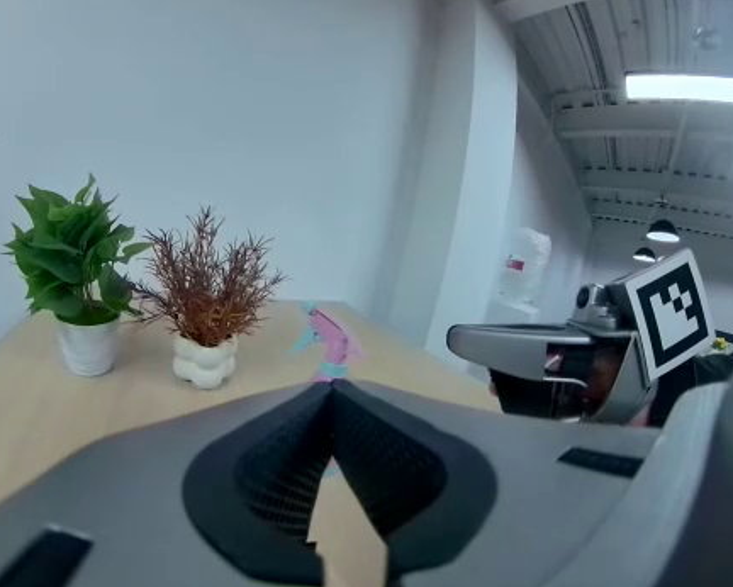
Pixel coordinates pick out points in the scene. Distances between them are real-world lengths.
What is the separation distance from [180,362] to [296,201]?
72.7 centimetres

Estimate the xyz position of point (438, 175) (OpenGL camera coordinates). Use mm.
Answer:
(401, 623, -1272)

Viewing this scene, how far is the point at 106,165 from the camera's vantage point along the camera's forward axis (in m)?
0.48

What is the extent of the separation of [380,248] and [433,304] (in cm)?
38.9

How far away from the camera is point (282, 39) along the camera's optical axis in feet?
2.12

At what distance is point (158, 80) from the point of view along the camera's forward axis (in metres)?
0.47

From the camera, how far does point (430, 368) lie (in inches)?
27.93

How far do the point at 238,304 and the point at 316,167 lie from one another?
742 millimetres

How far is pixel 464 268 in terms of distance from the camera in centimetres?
130.2

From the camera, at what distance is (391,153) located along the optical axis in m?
1.15

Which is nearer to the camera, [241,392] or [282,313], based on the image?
[241,392]

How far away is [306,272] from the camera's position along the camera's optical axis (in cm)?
103.3

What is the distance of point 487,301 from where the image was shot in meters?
1.49

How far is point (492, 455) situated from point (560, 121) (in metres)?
3.71

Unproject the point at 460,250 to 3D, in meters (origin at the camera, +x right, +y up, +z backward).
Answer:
(0.478, 0.209, -1.256)

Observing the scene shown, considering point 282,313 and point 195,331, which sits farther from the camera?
point 282,313

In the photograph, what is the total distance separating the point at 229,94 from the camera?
626 millimetres

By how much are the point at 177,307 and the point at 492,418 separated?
431 mm

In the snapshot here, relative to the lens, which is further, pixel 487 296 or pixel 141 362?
pixel 487 296

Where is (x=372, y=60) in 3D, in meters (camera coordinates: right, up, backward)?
(0.059, 1.101, -0.924)

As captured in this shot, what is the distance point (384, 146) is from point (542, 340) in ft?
3.98

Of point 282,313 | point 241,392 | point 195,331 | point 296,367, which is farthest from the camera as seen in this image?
point 282,313

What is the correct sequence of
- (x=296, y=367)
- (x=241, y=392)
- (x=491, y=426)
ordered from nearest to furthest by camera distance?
1. (x=491, y=426)
2. (x=241, y=392)
3. (x=296, y=367)
